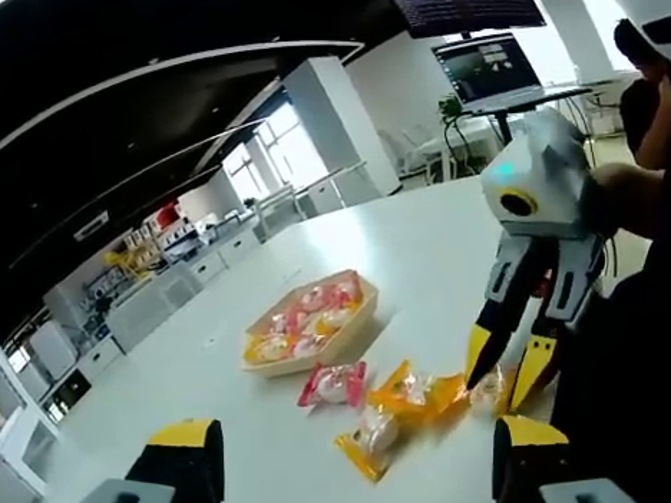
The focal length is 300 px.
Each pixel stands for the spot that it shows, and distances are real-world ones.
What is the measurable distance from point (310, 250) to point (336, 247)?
0.12 m

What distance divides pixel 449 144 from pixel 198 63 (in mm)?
2869

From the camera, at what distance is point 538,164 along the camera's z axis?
14.7 cm

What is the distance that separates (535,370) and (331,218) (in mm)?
994

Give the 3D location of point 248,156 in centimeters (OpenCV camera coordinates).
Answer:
(-176.0, -191.5, 574.5)

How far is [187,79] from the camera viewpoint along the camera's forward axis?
114.71 inches

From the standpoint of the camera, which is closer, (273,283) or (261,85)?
(273,283)

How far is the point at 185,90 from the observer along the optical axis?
3.16m

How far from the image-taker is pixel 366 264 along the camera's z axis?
21.74 inches

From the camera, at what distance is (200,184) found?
19.839 feet

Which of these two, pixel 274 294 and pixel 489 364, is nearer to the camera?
pixel 489 364

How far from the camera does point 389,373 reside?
0.27 m

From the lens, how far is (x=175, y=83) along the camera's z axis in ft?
9.31

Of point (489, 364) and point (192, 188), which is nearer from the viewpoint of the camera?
point (489, 364)

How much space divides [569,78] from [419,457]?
14.358ft

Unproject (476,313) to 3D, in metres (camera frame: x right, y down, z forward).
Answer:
(0.146, 0.062, 0.285)

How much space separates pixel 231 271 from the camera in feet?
3.86

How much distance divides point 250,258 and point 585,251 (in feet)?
3.91

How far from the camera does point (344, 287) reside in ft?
1.38

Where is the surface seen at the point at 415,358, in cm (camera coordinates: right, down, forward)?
(7.6, 10.3, 27.2)

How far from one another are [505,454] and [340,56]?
17.952 feet

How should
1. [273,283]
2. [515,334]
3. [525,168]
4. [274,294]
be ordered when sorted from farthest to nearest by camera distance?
1. [273,283]
2. [274,294]
3. [515,334]
4. [525,168]

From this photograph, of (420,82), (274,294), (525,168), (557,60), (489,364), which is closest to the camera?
(525,168)
